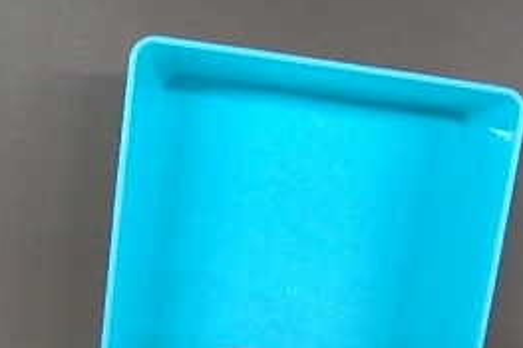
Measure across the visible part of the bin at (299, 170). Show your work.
Actual size ≈ 24.0 cm
Edges: (108, 283), (488, 328)
Apparent size = √((488 - 108)² + (328 - 283)²) = 383 px
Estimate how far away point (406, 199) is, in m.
0.567
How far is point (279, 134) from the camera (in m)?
0.556
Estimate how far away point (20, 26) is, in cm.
53.8
